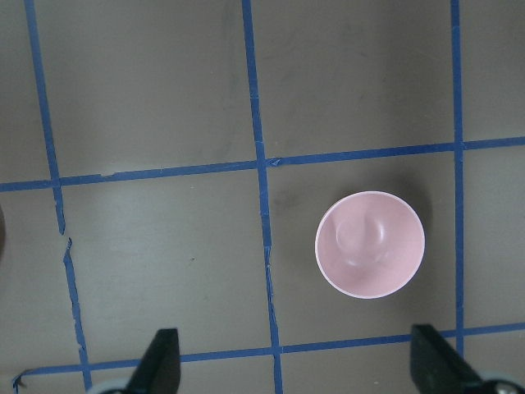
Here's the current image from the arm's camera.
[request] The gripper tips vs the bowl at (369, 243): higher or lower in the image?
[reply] lower
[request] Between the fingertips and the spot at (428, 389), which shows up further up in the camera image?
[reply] the fingertips
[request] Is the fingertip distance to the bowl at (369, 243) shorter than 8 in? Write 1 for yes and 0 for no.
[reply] 0
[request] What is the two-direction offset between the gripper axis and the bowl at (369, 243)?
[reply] right by 4.5 in, then down by 1.2 in
